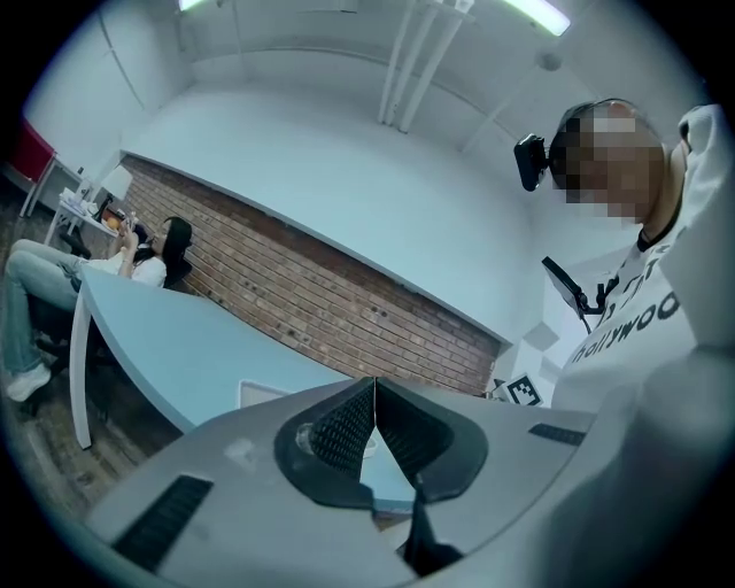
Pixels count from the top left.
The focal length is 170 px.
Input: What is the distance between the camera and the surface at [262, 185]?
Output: 90.6 centimeters or so.
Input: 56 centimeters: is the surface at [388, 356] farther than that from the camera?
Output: yes
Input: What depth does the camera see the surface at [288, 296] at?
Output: Close to 97.1 centimeters.
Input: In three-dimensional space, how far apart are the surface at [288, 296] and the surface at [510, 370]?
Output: I'd say 164.4 centimeters.
